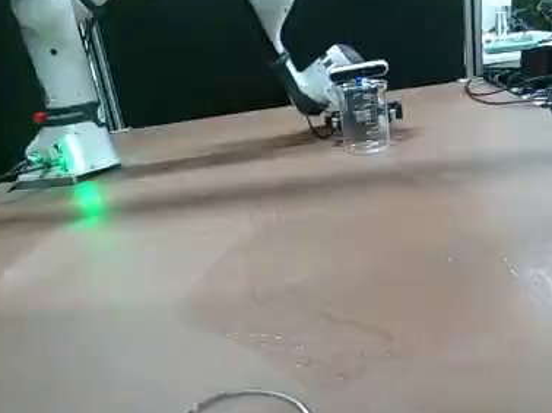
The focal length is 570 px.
Query: what depth is the spot at 273,251 at
[1] 34.1cm
[2] 65.1cm
Result: 2
Query: What's the camera depth reading for the spot at 183,406?
[1] 38.8cm
[2] 11.1cm
[3] 20.8cm
Result: 1
Query: Can you tell me which is farther away, the spot at 86,9 or the spot at 473,362?
[1] the spot at 86,9
[2] the spot at 473,362
Result: 1
Query: How much is the distance from the spot at 473,362 to the spot at 183,406?
[1] 20.7cm
[2] 11.6cm
Result: 1
Query: What depth does the camera see the spot at 102,387 at?
[1] 43.0cm
[2] 25.2cm
Result: 1
Query: From the camera, how far is the spot at 405,400?
[1] 35.8cm
[2] 18.7cm
[3] 68.4cm
Result: 1
Query: So how far is the spot at 405,400 from the spot at 86,9?
[1] 110.1cm
[2] 61.9cm
Result: 1
Query: What's the depth of the spot at 22,120 in this frame?
[1] 194.3cm
[2] 138.0cm
Result: 2
